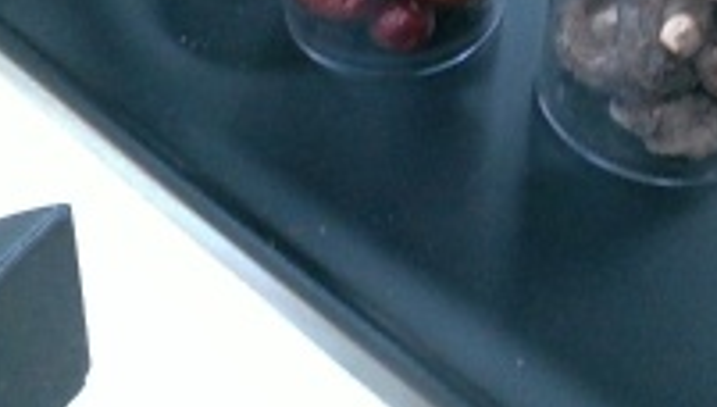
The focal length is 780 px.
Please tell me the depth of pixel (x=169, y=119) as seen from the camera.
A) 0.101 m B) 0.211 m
B

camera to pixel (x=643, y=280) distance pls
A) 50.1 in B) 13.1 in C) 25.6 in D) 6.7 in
D

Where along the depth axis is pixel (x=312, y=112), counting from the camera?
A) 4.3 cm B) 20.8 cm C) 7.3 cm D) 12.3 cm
B

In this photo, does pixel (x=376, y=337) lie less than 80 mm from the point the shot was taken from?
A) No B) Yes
A

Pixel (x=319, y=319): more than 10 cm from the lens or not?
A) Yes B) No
A

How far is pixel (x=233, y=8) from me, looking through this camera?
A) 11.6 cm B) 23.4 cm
B

